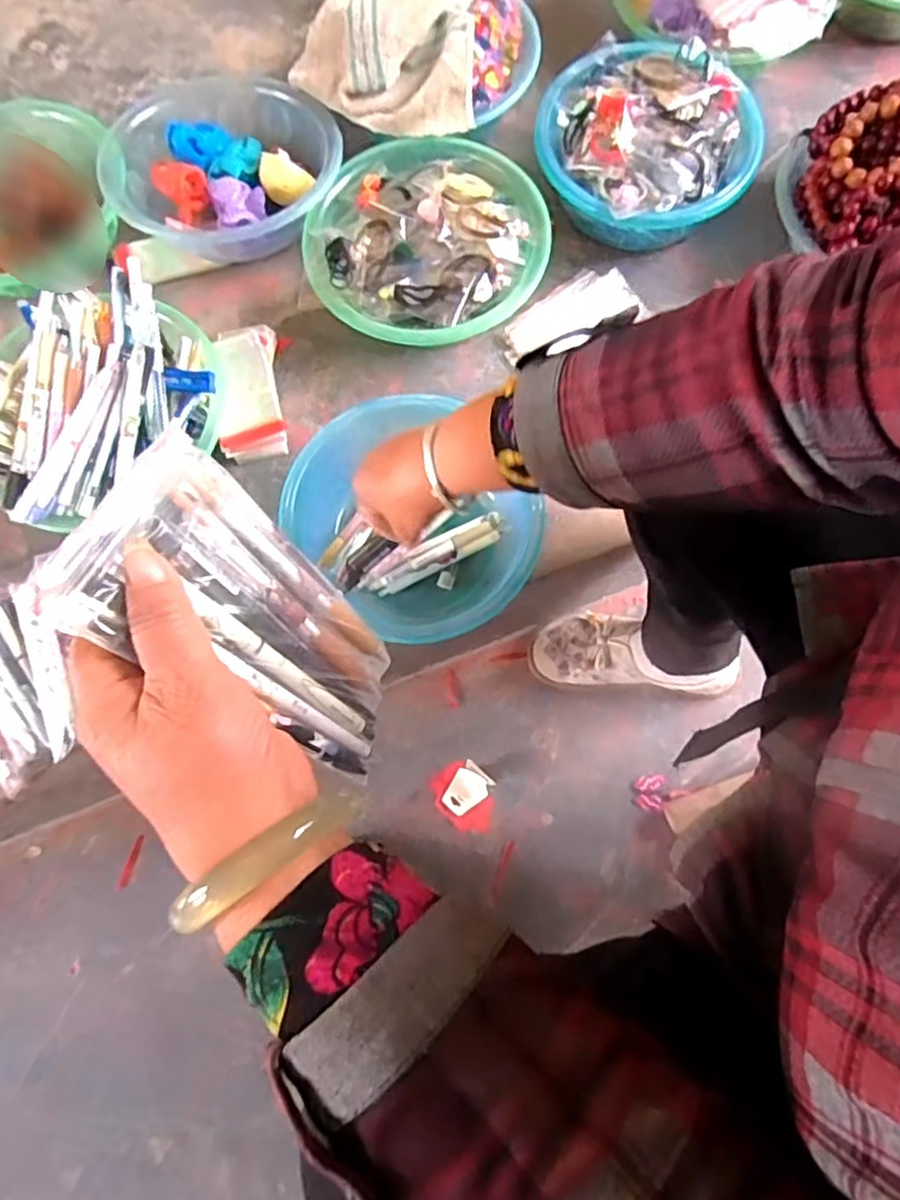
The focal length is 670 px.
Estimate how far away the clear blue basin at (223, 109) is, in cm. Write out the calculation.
Edges: (97, 162), (342, 162)
Actual size ~ 26.3 cm
Apparent size = 342 - 97 = 245 px
Depth = focal length * actual size / apparent size = 670 * 26.3 / 245 = 71.9 cm
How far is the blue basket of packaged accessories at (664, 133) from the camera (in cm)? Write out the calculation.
Edges: (533, 146), (764, 146)
Actual size ~ 24.1 cm
Apparent size = 764 - 533 = 231 px
Depth = focal length * actual size / apparent size = 670 * 24.1 / 231 = 69.9 cm
